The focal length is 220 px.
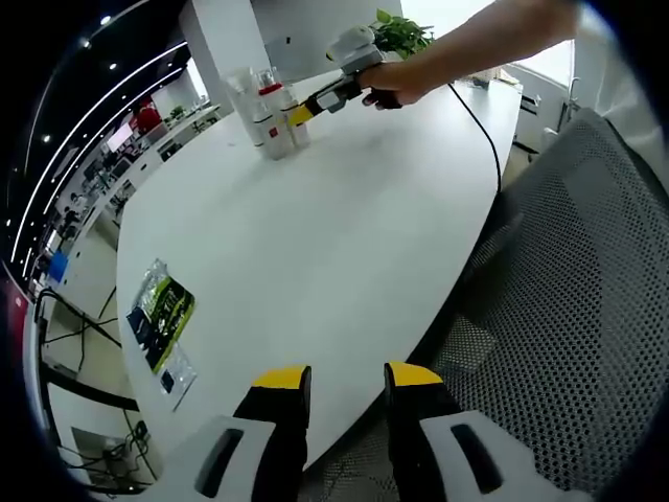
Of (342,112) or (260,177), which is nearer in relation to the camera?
(260,177)

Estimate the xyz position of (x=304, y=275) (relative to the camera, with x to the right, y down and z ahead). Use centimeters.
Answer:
(-3.7, 1.0, 20.1)

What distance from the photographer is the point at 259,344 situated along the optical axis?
17.1 centimetres

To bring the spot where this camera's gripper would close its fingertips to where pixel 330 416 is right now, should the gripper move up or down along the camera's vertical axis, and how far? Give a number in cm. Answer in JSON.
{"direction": "down", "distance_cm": 5.9}

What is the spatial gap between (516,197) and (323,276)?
24.6cm

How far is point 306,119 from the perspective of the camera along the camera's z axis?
0.29 metres

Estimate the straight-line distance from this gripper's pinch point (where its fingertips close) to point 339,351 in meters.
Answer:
0.04

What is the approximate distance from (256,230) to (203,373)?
0.17 m

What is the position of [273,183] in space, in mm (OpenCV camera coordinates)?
(-106, -119, 299)

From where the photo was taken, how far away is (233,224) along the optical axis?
26.7 cm

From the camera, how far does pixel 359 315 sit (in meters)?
0.17

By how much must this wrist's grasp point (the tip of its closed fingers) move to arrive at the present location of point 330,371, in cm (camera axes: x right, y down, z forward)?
(-0.8, 2.9, 2.7)

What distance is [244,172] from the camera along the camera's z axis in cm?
34.8

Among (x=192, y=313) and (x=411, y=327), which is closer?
(x=411, y=327)

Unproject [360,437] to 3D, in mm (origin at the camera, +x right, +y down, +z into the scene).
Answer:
(11, 122, 121)

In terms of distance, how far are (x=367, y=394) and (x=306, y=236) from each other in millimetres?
161

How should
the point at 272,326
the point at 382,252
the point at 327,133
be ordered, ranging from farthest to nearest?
1. the point at 327,133
2. the point at 382,252
3. the point at 272,326

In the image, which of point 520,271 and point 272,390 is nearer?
point 272,390

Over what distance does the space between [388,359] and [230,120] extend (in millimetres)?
1002

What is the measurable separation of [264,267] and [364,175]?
168 mm

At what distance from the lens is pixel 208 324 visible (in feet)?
0.62

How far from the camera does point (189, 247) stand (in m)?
0.27

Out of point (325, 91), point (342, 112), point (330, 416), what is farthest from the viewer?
point (342, 112)

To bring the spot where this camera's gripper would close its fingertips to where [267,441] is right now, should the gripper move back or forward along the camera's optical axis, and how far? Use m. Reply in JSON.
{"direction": "back", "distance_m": 0.074}

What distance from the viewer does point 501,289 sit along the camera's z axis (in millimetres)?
153

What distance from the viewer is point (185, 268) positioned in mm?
243

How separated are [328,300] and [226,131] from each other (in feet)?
2.50
